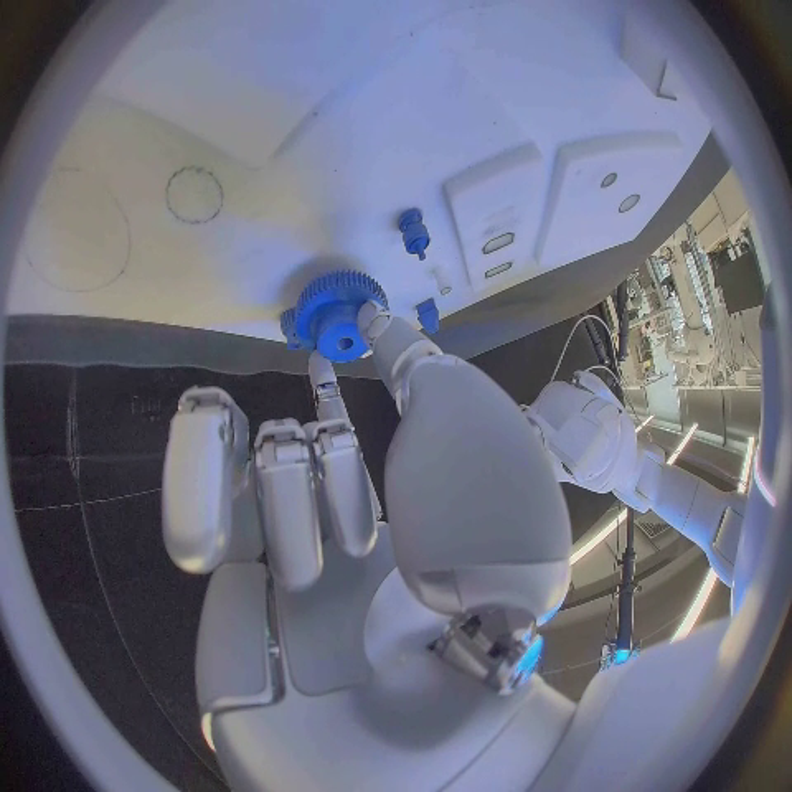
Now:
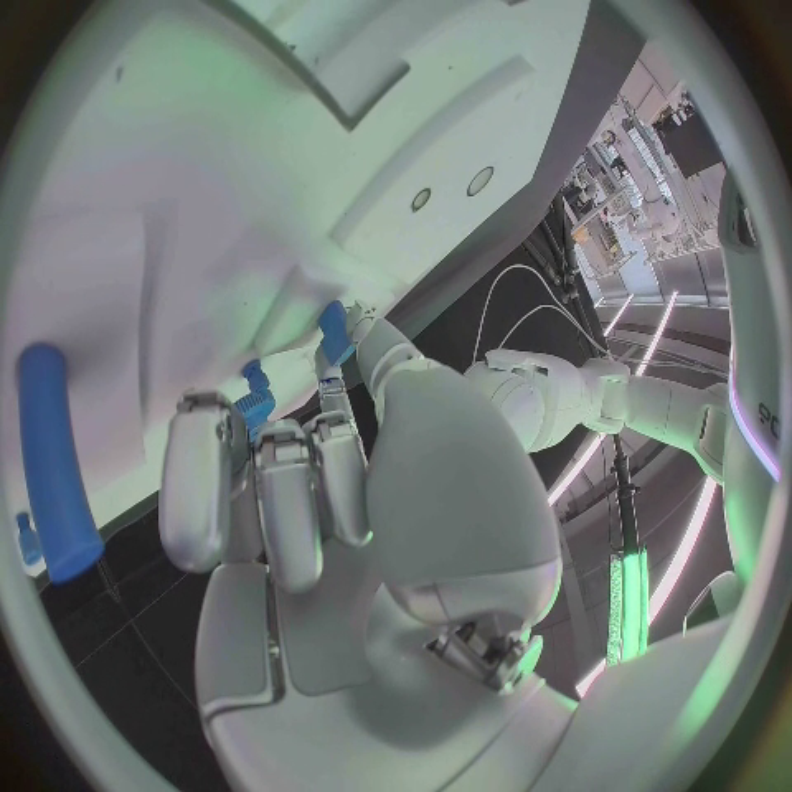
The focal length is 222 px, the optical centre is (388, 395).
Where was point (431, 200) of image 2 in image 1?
[608, 189]
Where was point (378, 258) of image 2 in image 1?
[561, 205]
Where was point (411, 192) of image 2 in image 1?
[610, 168]
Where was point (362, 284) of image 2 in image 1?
[526, 226]
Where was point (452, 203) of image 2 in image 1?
[608, 207]
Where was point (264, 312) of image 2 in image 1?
[485, 156]
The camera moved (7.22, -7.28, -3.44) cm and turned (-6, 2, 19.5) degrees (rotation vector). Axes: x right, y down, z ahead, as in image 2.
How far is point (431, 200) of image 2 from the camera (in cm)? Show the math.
In image 1: (608, 189)
Lens distortion: too large to triangulate
Estimated depth ≈ 10.1 cm
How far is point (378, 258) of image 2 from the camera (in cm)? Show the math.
In image 1: (561, 205)
Lens distortion: too large to triangulate
Estimated depth ≈ 12.1 cm
